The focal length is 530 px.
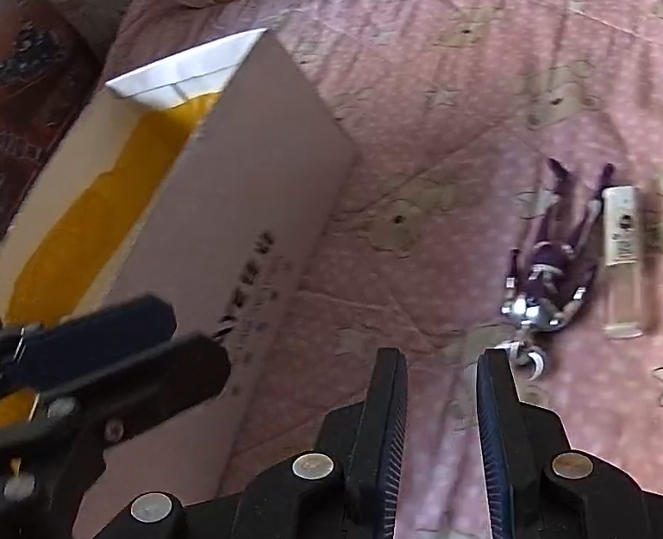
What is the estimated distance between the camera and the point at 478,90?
346 mm

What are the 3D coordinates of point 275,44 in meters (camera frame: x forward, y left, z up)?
(0.303, 0.038, 0.135)

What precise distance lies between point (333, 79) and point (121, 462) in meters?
0.356

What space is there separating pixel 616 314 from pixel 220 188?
0.688ft

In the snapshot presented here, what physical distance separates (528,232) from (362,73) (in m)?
0.236

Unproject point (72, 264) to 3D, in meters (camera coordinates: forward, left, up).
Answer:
(0.430, 0.230, 0.000)

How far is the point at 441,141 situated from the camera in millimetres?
338

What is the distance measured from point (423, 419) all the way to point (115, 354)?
0.152 meters

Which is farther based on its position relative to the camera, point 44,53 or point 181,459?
point 44,53

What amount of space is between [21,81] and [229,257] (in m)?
0.780

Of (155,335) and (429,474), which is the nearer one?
(155,335)

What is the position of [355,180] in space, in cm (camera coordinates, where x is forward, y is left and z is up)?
(36.7, -1.6, 6.2)

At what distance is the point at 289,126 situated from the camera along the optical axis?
319 millimetres

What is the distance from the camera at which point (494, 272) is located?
26.9 centimetres

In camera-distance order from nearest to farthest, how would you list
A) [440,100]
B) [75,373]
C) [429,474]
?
[75,373]
[429,474]
[440,100]

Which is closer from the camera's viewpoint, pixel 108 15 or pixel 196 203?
pixel 196 203

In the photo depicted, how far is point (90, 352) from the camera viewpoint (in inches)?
6.06

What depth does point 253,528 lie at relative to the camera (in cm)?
7.1

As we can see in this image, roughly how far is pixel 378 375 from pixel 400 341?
0.561 feet

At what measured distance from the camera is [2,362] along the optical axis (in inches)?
5.49

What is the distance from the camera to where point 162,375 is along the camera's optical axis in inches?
5.07

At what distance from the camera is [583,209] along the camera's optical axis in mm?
255

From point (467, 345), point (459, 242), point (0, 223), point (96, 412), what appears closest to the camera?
point (96, 412)
